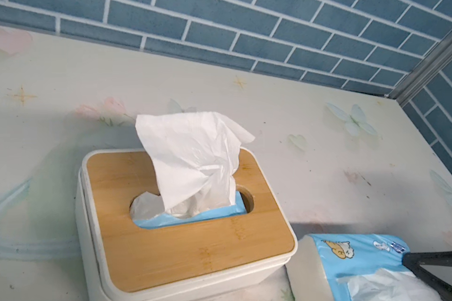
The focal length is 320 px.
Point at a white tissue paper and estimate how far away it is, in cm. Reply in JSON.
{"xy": [191, 143], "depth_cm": 21.7}
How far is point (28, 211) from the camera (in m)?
0.287
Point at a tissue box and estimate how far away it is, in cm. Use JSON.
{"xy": [153, 271], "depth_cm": 22.6}
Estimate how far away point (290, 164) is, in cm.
47.0
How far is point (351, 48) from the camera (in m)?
0.635
